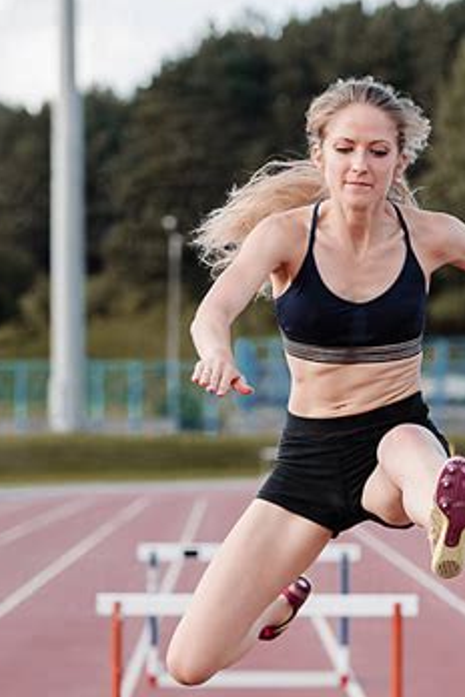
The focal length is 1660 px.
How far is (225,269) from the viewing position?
396 centimetres

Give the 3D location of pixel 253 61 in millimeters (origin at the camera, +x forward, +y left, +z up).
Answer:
(75653, -972, 12951)

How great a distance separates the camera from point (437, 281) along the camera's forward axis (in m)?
61.4

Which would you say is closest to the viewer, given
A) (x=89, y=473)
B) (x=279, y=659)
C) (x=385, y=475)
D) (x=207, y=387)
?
(x=207, y=387)

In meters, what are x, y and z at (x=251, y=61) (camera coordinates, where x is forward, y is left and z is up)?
(75.47, -0.88, 12.92)

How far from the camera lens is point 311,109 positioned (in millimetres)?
4105

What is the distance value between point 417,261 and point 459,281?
184 feet

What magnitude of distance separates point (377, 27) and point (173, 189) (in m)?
11.6

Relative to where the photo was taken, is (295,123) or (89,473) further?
(295,123)

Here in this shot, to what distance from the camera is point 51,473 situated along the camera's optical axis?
117 ft

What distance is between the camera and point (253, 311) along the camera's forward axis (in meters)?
61.5

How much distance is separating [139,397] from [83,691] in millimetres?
38505

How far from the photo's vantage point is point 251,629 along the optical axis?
425 cm

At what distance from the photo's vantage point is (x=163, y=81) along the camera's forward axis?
75.5 m

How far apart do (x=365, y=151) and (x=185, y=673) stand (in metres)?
1.37

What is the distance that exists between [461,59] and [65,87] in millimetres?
31956

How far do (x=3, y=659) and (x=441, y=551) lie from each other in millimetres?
8002

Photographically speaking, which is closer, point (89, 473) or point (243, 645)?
point (243, 645)

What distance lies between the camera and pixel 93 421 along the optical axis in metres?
48.5

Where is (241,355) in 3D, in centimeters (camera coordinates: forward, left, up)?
(4609, -25, -20)

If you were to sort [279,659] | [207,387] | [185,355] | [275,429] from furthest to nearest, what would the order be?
[185,355] > [275,429] > [279,659] > [207,387]

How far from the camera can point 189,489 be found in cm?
3254

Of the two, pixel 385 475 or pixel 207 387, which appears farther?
pixel 385 475
